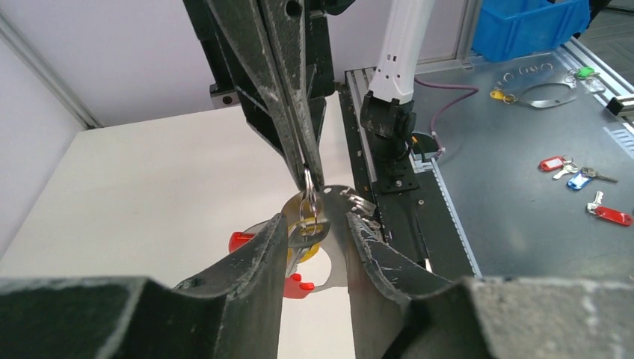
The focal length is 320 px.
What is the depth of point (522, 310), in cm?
3.2
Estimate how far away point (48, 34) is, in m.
0.718
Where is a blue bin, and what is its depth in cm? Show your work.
Location: (525, 26)
Opposite edges: (476, 30), (584, 30)
Size in the image = 584 - 476 = 108 px
Actual size ≈ 26.5 cm
Distance = focal length · actual size / size in the image = 320 · 26.5 / 108 = 78.5 cm
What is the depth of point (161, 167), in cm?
72.9
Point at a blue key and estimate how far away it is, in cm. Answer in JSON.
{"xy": [579, 179], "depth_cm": 55.2}
